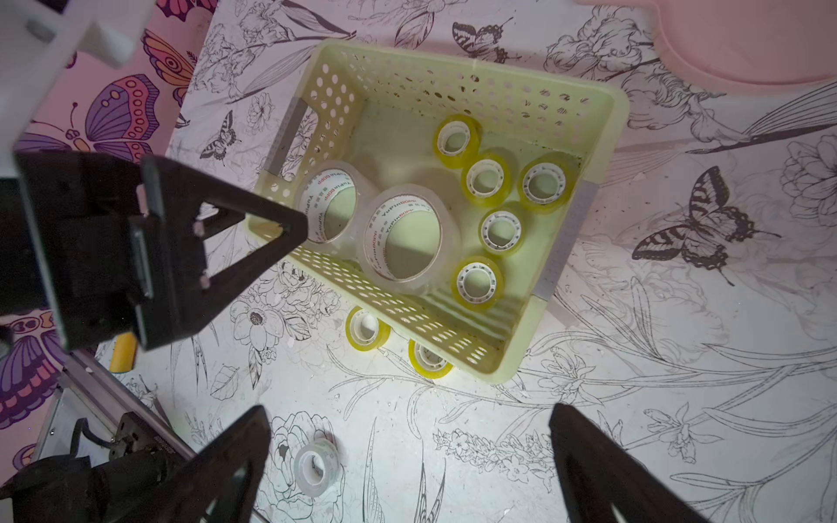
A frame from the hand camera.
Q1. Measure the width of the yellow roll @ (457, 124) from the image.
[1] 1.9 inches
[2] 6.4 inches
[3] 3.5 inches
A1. 1

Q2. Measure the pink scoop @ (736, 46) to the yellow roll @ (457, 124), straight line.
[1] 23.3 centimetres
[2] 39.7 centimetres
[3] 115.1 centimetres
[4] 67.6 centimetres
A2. 1

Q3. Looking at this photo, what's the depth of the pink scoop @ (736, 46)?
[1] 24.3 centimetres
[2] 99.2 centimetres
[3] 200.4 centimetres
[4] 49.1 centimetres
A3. 1

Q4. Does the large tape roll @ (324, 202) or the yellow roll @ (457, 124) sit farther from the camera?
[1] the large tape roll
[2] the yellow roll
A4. 1

